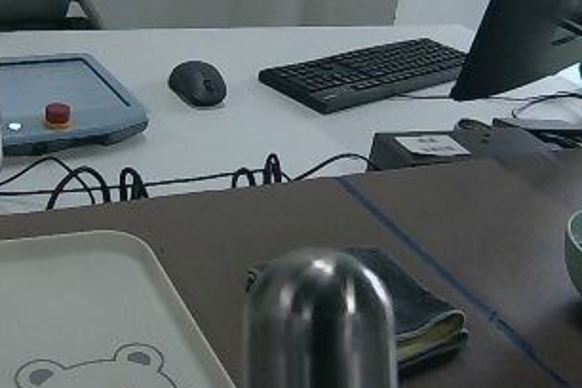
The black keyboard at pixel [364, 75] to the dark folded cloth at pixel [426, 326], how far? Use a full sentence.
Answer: The actual distance between the black keyboard at pixel [364, 75] and the dark folded cloth at pixel [426, 326] is close to 816 mm.
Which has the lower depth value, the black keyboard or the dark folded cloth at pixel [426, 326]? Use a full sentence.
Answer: The nearer to the camera, of the black keyboard and the dark folded cloth at pixel [426, 326], is the dark folded cloth.
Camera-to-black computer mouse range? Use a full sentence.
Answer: Along the camera's viewing axis, the black computer mouse is 1250 mm out.
